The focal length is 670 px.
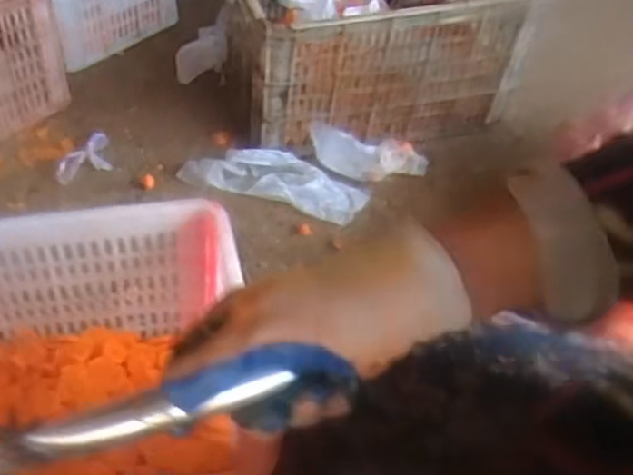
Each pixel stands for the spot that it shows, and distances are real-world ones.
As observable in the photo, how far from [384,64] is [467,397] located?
3.188ft

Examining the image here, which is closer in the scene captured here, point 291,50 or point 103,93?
point 291,50

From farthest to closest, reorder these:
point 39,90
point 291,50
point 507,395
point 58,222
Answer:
point 39,90, point 291,50, point 58,222, point 507,395

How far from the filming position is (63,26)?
1.45m

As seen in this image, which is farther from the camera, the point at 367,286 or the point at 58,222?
the point at 58,222

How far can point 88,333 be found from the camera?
933 mm

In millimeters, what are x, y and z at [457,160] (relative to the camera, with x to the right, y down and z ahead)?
(266, -153, 1396)

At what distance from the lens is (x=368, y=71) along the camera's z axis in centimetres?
134.0

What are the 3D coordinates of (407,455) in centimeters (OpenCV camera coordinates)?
(5.8, 14.7, 47.6)

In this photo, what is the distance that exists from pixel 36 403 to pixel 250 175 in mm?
695

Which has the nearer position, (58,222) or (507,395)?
(507,395)

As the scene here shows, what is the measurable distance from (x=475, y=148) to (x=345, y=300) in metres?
1.15

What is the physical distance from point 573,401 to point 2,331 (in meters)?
0.76

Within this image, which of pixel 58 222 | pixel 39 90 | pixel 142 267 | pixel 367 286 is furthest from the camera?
pixel 39 90

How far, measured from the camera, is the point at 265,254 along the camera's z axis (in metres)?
1.22

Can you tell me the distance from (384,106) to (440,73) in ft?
0.41

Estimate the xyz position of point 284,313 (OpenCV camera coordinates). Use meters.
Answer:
(-0.016, 0.035, 0.316)

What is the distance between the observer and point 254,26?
123.6cm

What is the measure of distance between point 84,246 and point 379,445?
1.653ft

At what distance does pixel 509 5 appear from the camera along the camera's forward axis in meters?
1.27

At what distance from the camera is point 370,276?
1.077 feet

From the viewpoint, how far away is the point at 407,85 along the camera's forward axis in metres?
1.36

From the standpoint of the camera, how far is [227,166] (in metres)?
1.36
